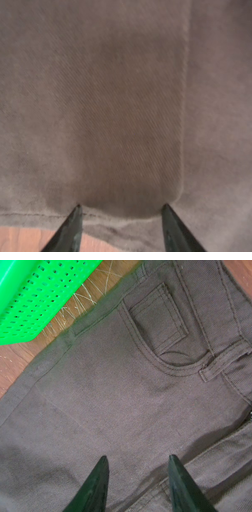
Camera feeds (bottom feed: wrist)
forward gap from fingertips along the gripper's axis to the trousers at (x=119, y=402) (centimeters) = 10
